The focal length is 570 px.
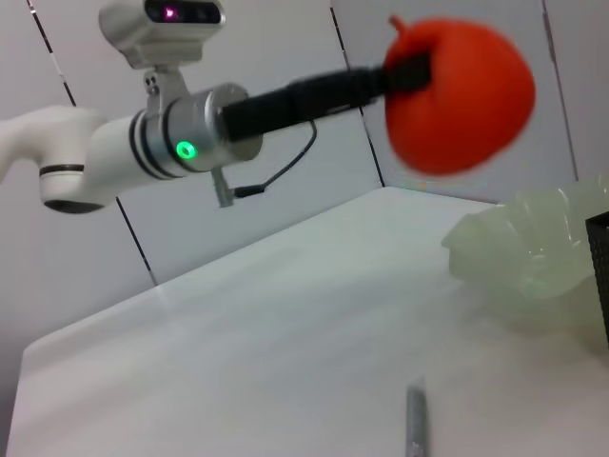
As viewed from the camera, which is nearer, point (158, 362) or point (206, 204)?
point (158, 362)

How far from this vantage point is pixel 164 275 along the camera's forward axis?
87.1cm

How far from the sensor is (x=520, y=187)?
67.5cm

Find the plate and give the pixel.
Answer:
(533,258)

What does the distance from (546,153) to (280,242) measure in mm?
392

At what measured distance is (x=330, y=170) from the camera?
930 millimetres

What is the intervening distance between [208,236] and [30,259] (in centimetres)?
24.5

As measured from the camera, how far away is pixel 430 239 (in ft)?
2.242

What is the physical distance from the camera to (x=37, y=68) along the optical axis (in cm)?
75.3

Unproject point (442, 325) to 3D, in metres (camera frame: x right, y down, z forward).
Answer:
(0.112, 0.081, 0.492)

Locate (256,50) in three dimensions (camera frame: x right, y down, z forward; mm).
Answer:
(-80, -263, 851)

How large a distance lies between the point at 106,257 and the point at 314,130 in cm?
35.8

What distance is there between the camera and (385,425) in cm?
39.2

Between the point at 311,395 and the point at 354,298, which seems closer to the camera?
the point at 311,395

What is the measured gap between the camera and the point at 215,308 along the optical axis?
2.254 feet

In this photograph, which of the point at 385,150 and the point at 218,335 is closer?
the point at 218,335

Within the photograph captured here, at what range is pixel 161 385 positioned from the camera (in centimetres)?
55.2

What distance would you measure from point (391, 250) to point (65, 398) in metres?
0.387
